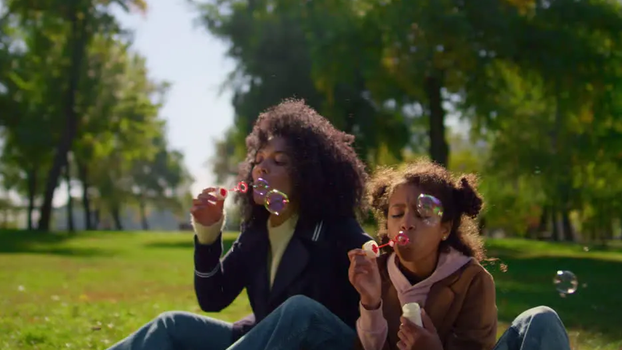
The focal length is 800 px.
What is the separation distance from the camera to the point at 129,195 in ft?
188

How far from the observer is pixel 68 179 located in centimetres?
3970

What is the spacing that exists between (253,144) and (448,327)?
1.53 meters

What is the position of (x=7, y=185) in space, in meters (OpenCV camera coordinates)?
(-18.45, 0.67, 48.27)

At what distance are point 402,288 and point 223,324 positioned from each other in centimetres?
114

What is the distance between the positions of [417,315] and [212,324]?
4.54 feet

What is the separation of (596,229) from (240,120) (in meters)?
32.5

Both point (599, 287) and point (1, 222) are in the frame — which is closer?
point (599, 287)

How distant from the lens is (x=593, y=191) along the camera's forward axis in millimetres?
35707

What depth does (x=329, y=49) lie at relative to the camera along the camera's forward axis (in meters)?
19.5

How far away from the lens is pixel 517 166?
2682 cm

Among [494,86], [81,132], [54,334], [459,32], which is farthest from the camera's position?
[81,132]

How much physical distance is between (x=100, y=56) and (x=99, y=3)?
19.0 ft

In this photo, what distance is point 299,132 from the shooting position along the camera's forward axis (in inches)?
156

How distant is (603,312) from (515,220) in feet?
131

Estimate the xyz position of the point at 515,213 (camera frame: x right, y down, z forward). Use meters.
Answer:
(10.37, 1.93, 40.64)

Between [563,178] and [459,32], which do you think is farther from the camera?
[563,178]

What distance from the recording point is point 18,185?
4936 centimetres

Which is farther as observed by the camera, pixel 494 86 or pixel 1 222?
pixel 1 222

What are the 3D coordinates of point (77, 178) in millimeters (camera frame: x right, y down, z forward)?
(-14543, 228, 49477)

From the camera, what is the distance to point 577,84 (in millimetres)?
18636

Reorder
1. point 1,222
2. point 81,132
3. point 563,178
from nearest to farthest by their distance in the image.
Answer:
point 563,178
point 81,132
point 1,222

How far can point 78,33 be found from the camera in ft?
97.3
